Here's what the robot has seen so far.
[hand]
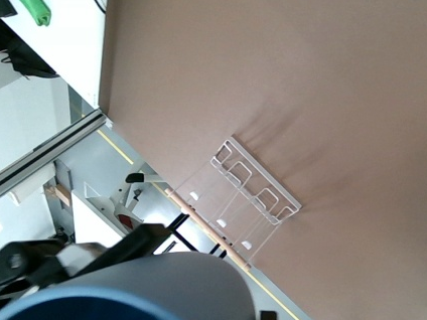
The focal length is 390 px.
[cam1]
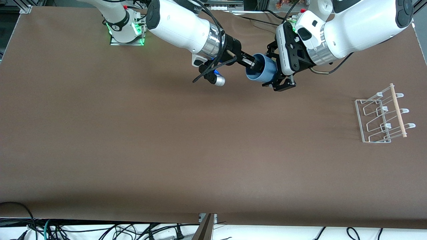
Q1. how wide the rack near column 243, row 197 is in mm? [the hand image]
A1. 233 millimetres.

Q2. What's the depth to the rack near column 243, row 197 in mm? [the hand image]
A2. 963 millimetres.

